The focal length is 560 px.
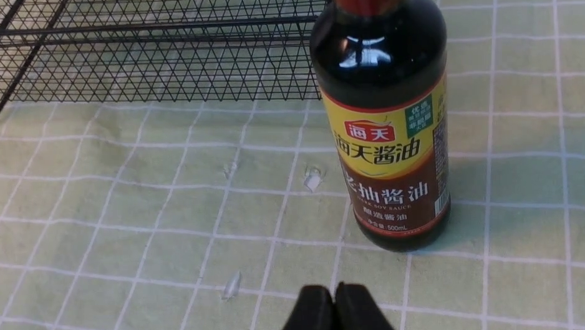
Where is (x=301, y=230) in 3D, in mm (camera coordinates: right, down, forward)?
(6, 47, 399)

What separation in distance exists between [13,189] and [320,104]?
26.8cm

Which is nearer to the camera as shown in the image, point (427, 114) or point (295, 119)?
point (427, 114)

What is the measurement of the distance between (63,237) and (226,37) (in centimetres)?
22.7

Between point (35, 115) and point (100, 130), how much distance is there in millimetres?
77

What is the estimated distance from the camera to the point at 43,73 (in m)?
0.570

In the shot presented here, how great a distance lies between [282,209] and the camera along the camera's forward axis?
0.413 meters

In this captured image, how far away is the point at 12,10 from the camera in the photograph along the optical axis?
645 millimetres

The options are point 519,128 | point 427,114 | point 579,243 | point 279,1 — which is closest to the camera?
point 427,114

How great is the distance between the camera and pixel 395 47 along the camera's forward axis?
0.238m

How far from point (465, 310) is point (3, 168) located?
403 mm

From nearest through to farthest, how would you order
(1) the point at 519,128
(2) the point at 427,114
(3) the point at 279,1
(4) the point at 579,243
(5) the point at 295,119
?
1. (2) the point at 427,114
2. (4) the point at 579,243
3. (1) the point at 519,128
4. (5) the point at 295,119
5. (3) the point at 279,1

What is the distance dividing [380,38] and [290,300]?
7.82 inches

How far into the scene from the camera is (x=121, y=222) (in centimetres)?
44.2

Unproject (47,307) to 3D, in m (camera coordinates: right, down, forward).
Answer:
(-0.176, 0.103, 0.414)

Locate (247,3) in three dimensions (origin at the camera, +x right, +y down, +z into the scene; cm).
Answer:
(-4.4, -15.8, 56.4)

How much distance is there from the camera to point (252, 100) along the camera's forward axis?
1.587 ft

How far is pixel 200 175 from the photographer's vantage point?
0.448m

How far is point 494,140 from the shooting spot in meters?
0.403

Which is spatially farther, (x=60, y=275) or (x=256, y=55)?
(x=256, y=55)

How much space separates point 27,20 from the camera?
0.632 metres

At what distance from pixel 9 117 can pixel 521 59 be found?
456 millimetres

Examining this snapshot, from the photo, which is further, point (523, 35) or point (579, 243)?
point (523, 35)
